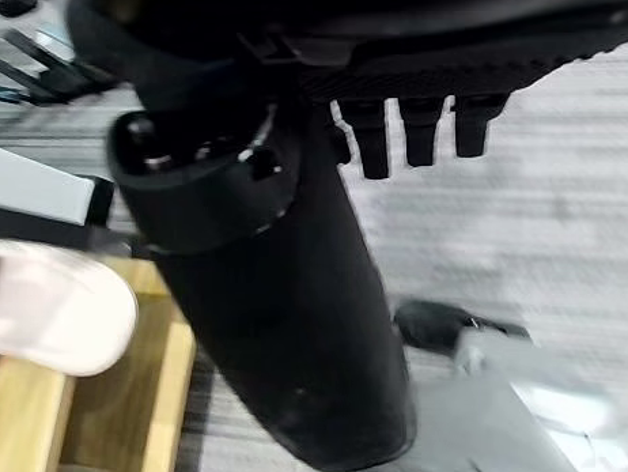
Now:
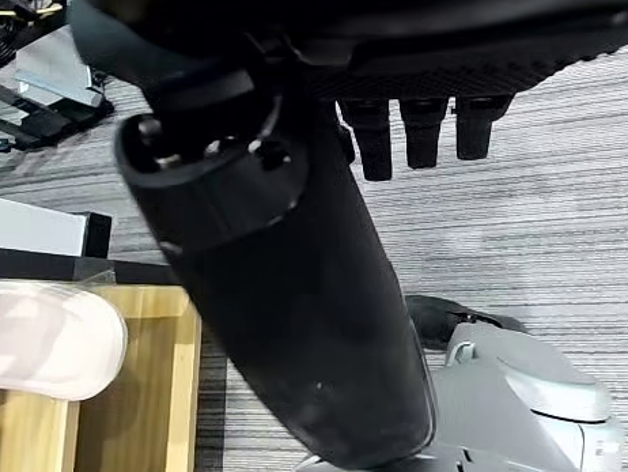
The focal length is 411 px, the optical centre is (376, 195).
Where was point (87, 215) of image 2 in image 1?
[93, 179]
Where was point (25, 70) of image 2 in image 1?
[49, 22]
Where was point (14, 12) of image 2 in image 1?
out of view
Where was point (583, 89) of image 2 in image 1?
[615, 120]
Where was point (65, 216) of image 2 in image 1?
[71, 178]
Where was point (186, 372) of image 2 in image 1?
[181, 351]
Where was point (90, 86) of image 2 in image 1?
hidden
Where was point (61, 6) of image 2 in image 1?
out of view
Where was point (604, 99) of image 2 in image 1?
out of view
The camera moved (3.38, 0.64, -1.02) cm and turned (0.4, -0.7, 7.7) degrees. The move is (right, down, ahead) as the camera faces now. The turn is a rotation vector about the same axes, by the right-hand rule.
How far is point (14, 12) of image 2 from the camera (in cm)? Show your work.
Match in image 1: out of view, so can't triangulate
Depth ≈ 86.9 cm
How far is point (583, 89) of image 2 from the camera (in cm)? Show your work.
Match in image 1: (615, 120)
Lens distortion: small
Corrected for the turn = (615, 120) rotated by (-0.4, 0.7, -7.7) degrees = (609, 91)
Shift in x = 609 - 583 = 26 px
Pixels from centre = 609 - 376 = 233 px
Depth = (focal length · move right - pixels from centre · move ahead) / shift = (411 · 3.38 - 233 · (-1.02)) / 26 = (1389.18 - (-237.66)) / 26 = 1626.84 / 26 = 62.6 cm
